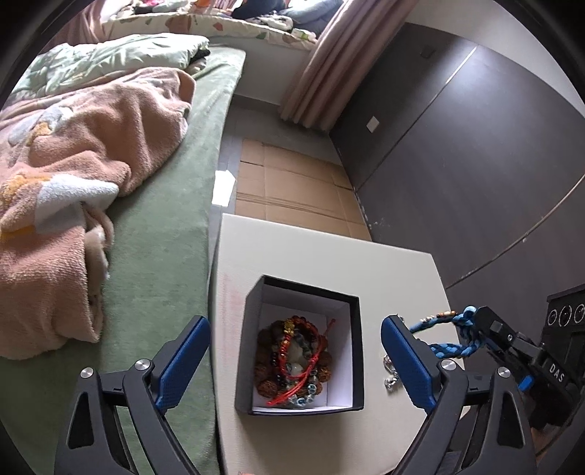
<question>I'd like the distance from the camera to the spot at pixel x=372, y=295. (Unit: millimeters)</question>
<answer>314 millimeters.</answer>
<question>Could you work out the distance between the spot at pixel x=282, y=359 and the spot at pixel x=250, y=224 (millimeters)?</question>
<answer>173 millimeters.</answer>
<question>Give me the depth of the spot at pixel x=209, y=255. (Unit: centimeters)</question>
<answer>25.3 centimeters.</answer>
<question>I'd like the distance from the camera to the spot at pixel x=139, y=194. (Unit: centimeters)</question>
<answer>23.4 centimeters.</answer>
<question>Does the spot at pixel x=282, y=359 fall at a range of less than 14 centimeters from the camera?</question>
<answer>Nope.</answer>
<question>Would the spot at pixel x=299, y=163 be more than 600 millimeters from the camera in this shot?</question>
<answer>Yep.</answer>
